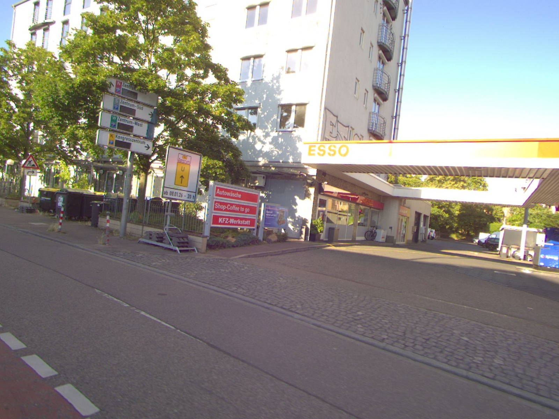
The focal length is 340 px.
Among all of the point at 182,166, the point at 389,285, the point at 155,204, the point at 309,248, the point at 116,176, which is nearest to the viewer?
the point at 389,285

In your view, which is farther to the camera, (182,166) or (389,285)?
(182,166)

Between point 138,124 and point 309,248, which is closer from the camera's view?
point 138,124

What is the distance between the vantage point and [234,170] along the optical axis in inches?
602

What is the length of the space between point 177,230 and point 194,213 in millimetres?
4838

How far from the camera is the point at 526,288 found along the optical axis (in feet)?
34.0

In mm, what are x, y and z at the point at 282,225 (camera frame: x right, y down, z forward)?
(123, 663, 14960)

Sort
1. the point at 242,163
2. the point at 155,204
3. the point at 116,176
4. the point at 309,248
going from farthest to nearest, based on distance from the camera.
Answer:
1. the point at 116,176
2. the point at 155,204
3. the point at 242,163
4. the point at 309,248

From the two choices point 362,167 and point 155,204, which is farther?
point 155,204

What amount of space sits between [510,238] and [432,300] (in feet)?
84.7

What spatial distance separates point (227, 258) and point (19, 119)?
1767 cm

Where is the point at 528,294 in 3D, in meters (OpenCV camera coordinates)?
(6.78, 2.22, 9.18)

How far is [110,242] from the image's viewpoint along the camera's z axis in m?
11.2

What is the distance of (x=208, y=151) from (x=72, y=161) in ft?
51.2

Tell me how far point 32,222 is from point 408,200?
2557 cm

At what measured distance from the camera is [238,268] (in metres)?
8.77

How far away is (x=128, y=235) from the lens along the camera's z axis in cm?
1288

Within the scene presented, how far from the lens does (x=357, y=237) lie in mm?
22380

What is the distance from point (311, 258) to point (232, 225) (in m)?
3.05

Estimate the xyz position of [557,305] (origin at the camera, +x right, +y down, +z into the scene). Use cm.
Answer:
(666, 221, 807)

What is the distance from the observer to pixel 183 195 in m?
11.3

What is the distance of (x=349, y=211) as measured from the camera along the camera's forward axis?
21.8m

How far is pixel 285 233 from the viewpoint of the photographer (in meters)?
14.9
